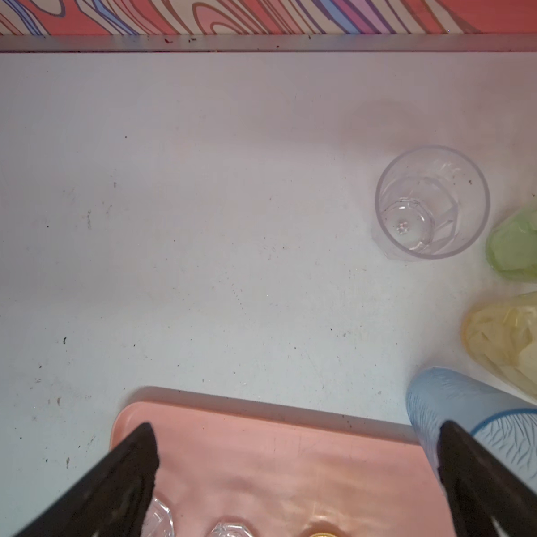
Along the gripper's axis, how far is the pink tray seen at (296, 479) ahead of the jaws? About 121 millimeters, forward only.
how far up or down should you move the gripper, in its own frame, to line up on the pink tray seen at (296, 479)? Estimate: 227 millimeters down.
